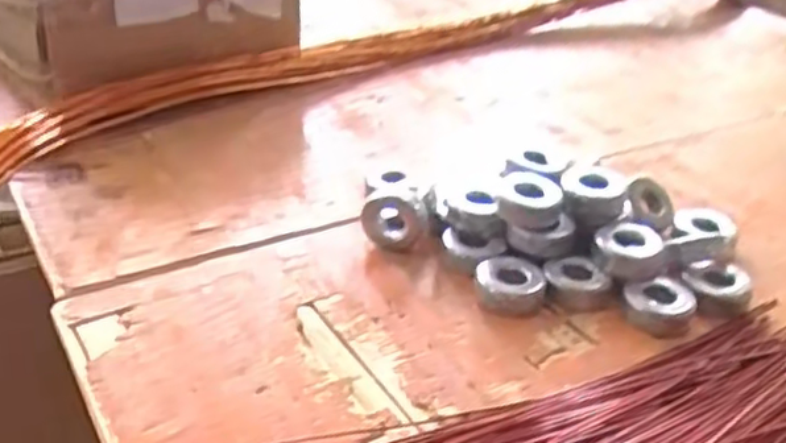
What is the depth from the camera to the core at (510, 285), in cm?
62.0
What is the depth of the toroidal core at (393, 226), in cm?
67.7
